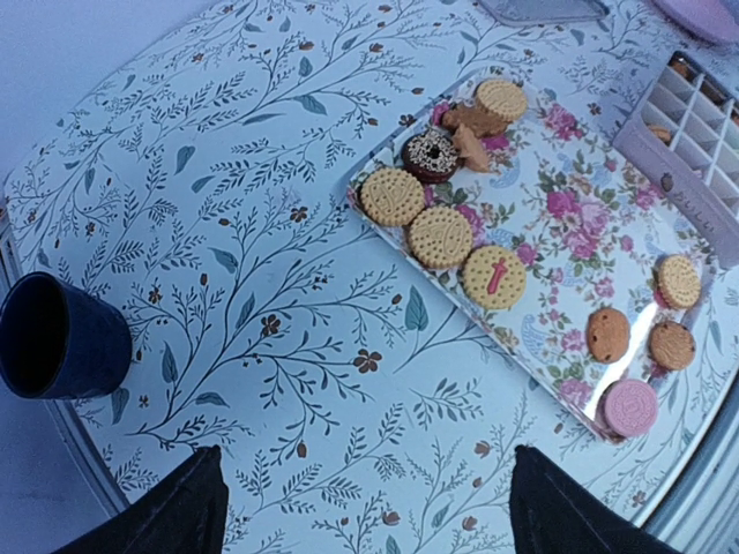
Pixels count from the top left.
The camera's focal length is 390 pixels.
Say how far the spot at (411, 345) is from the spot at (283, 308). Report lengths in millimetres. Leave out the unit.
97

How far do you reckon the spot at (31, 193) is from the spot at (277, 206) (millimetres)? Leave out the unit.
320

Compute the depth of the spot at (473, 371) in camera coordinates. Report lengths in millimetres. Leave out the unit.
267

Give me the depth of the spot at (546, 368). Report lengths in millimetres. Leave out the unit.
262

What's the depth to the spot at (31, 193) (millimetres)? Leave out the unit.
337

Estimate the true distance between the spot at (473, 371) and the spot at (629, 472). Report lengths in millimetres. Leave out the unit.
161

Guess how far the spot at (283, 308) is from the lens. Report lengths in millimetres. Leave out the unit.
286

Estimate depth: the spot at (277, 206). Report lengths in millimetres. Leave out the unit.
311

